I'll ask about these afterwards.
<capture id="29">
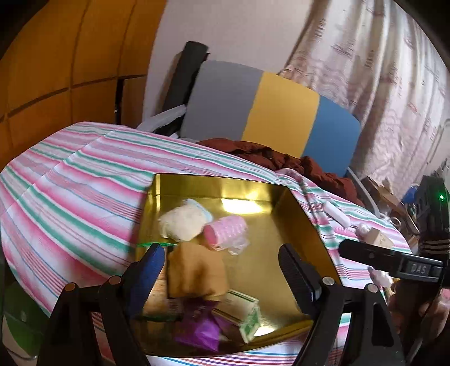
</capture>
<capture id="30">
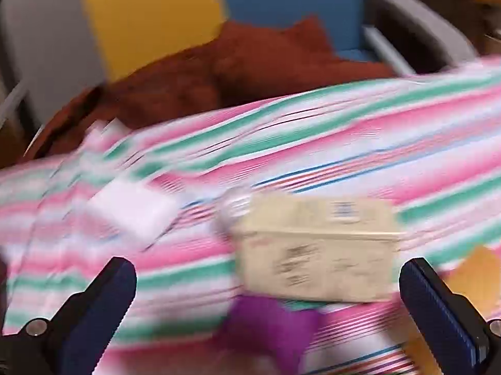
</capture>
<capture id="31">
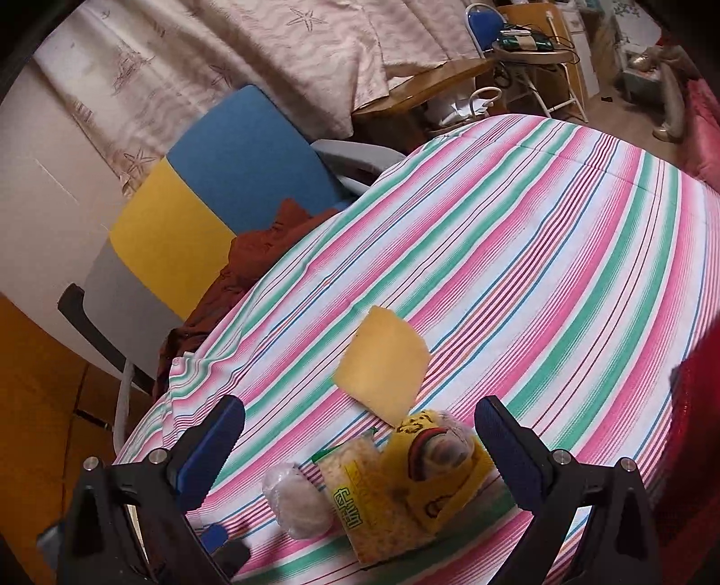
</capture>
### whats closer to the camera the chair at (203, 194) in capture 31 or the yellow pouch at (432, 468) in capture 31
the yellow pouch

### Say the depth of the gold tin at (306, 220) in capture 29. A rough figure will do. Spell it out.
eleven inches

